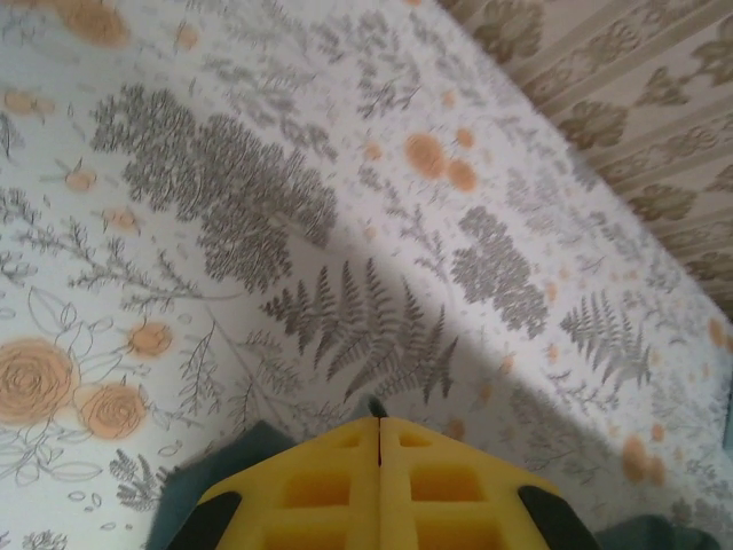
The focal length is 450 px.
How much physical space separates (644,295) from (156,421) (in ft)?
1.690

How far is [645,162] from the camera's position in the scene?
0.497 metres

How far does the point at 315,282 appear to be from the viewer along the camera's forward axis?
29.9 centimetres

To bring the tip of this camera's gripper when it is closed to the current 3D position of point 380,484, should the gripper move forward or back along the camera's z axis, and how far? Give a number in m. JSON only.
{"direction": "back", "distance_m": 0.028}

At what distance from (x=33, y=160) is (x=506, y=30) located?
0.414 m

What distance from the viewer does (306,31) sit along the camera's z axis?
13.13 inches

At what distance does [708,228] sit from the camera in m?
0.538

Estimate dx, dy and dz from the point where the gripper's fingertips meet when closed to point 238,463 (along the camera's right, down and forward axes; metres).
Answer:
(-0.076, 0.072, 0.158)

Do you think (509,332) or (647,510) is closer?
(509,332)

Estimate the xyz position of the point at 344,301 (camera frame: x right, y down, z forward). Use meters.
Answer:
(-0.018, 0.018, 0.307)

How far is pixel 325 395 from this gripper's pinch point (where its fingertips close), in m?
0.200

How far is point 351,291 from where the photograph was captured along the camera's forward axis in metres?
0.311

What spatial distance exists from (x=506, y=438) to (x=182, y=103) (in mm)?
340

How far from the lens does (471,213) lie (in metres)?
0.388

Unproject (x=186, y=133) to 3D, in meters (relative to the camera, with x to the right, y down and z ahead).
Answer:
(-0.113, -0.087, 0.272)

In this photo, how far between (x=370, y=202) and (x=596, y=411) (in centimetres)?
30.1

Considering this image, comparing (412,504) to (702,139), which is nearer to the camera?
(412,504)

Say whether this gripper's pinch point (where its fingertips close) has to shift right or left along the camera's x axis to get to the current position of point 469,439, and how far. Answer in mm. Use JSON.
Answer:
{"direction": "right", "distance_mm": 74}

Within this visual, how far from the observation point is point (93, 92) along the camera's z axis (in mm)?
249

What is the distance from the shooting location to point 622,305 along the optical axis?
0.485 meters

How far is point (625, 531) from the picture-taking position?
0.413 meters

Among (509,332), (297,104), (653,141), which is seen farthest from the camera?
(653,141)

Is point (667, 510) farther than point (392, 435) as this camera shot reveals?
Yes

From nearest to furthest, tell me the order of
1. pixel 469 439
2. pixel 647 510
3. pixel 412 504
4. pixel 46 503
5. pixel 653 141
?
pixel 412 504 → pixel 46 503 → pixel 469 439 → pixel 647 510 → pixel 653 141

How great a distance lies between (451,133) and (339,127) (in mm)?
115

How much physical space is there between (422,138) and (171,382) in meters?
0.266

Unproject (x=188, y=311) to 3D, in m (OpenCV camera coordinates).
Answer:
(-0.104, 0.020, 0.254)
